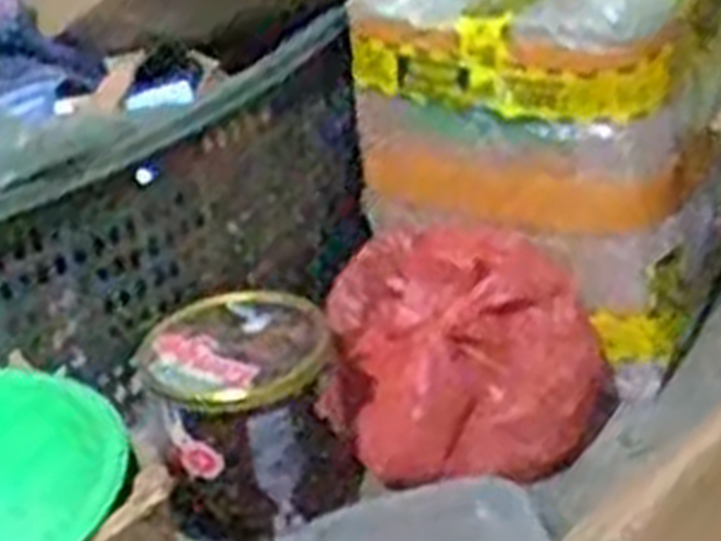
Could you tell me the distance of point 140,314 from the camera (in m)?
1.215

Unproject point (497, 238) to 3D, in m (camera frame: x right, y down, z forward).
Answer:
(0.112, -0.027, 1.271)

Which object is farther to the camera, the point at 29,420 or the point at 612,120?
the point at 612,120

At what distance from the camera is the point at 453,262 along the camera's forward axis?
1.280 metres

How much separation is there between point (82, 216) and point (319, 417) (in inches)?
9.30

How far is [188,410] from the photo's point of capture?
1153mm

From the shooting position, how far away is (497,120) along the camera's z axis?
1.222m

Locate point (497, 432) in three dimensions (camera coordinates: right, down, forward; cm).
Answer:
(10.9, 12.9, 123.3)

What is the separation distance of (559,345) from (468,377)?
0.076 m

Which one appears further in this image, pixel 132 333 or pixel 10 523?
pixel 132 333

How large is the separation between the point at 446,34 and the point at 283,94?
0.462 ft

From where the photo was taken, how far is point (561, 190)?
1.236 meters

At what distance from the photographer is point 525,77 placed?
3.911ft

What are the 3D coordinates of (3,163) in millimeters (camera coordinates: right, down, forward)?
(-246, -73, 1071)

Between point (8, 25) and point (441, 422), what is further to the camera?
point (8, 25)

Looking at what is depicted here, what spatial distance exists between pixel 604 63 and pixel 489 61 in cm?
9.5

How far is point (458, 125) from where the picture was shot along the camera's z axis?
48.98 inches

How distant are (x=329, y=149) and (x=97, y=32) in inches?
8.52

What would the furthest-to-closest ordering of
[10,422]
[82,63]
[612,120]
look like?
[82,63], [612,120], [10,422]

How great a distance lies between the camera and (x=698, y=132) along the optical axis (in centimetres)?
132.9

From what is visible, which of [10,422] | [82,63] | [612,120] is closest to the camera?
[10,422]

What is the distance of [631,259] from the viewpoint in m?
1.246

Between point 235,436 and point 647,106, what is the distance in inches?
15.70
